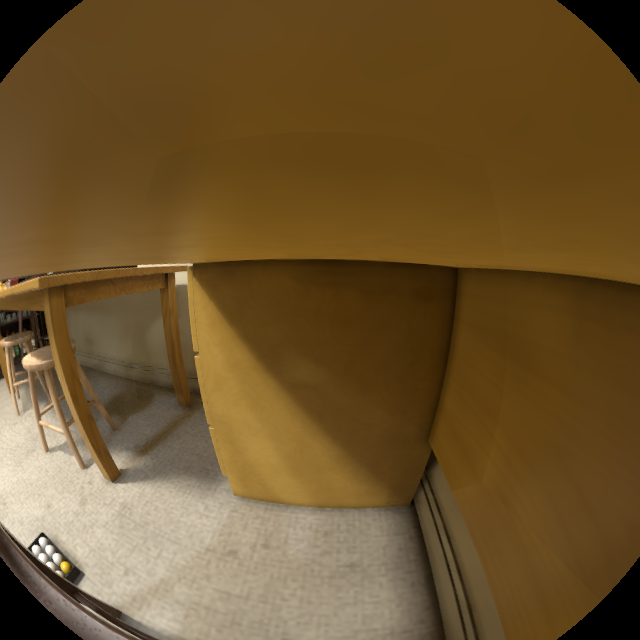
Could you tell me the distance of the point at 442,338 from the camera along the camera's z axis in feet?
1.503

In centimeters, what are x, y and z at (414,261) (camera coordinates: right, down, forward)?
(15.6, -9.7, 36.8)

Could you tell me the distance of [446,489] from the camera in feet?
1.458

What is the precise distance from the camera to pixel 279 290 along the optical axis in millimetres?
461

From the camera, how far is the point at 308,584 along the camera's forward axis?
32.9 centimetres

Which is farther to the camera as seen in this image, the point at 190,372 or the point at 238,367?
the point at 190,372

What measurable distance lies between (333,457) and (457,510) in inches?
13.61

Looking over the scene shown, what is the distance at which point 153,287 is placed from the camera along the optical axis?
0.878 m

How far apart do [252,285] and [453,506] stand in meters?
0.690

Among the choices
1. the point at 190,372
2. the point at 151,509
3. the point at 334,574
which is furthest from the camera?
the point at 190,372

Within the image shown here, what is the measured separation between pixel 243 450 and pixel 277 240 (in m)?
0.600

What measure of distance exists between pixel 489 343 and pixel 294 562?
692 millimetres

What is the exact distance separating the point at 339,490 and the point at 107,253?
2.405 feet

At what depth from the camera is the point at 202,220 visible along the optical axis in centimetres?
7.5

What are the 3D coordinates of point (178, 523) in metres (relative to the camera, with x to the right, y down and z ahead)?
(-0.430, 0.619, 0.449)

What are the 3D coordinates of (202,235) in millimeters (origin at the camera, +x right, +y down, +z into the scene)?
(-61, -44, 108)

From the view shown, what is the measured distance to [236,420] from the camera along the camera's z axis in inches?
21.09

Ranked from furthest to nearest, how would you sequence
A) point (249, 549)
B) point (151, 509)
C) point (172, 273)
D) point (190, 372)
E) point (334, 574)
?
point (190, 372) > point (172, 273) > point (151, 509) > point (249, 549) > point (334, 574)

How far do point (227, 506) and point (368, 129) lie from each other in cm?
87.6

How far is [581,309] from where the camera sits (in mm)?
136

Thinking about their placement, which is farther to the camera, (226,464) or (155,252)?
(226,464)

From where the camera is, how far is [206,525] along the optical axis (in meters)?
0.473

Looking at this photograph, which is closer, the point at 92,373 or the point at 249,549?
the point at 249,549
